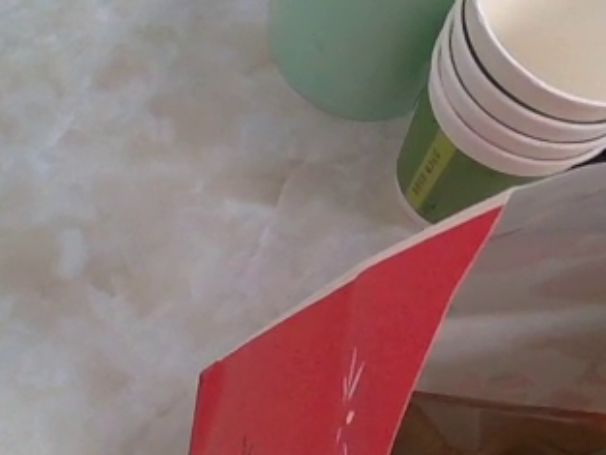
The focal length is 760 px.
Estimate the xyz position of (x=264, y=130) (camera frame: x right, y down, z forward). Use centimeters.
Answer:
(-2.0, -5.2, 42.6)

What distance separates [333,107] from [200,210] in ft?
0.315

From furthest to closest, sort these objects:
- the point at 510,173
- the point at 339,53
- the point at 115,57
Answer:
the point at 115,57 → the point at 339,53 → the point at 510,173

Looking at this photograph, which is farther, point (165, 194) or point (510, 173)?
point (165, 194)

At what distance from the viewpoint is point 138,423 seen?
35.4 centimetres

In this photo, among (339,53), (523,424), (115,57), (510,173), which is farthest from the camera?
(115,57)

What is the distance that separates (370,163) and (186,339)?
14.2 centimetres

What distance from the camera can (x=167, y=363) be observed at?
1.206ft

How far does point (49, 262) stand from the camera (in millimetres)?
379

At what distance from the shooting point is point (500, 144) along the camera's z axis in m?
0.310

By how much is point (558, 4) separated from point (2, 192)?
0.276 metres

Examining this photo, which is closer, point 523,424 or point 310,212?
point 523,424

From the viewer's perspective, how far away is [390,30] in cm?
36.8

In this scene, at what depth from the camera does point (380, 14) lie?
361mm

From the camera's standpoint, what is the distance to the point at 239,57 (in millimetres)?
443

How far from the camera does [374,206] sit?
1.374 ft

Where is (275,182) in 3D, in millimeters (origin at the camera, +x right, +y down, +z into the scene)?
(-14, -23, 415)

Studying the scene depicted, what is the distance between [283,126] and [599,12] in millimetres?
176

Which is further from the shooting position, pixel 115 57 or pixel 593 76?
pixel 115 57

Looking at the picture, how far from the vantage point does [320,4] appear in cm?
37.7

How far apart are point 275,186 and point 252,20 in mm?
105

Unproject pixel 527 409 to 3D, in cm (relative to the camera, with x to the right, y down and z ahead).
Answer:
(8.8, 7.1, 28.7)

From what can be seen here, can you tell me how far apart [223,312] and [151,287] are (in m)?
0.037
